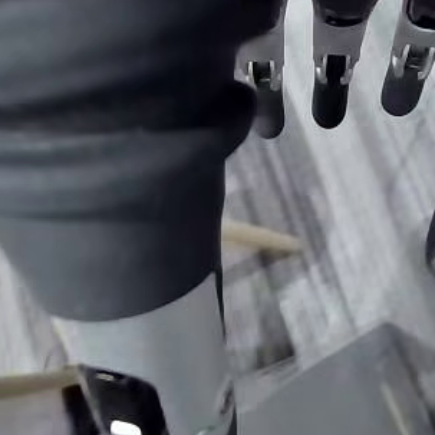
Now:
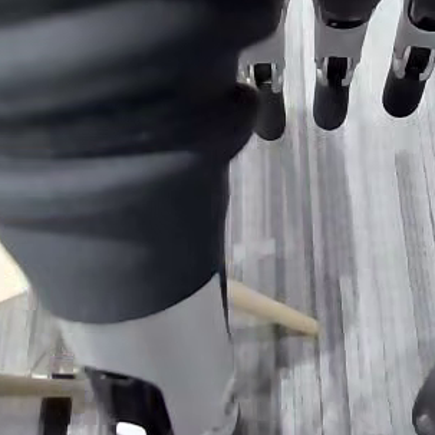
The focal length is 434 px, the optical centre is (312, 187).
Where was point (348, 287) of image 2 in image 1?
[318, 197]
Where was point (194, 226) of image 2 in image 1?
on the gripper
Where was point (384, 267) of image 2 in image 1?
[345, 167]
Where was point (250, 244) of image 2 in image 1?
hidden
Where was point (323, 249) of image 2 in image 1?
[283, 168]
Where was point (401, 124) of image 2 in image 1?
hidden
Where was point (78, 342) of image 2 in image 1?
on the gripper
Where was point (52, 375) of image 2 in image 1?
[63, 368]
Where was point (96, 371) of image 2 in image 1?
on the gripper
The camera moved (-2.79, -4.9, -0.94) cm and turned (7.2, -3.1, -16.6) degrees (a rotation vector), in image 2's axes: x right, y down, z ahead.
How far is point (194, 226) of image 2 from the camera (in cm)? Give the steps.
Same point in image 1: it moves with the camera, so can't triangulate
Depth ~ 6.2 cm
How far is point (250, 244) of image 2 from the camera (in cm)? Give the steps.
Same point in image 1: hidden, so can't triangulate
Depth ~ 71.6 cm
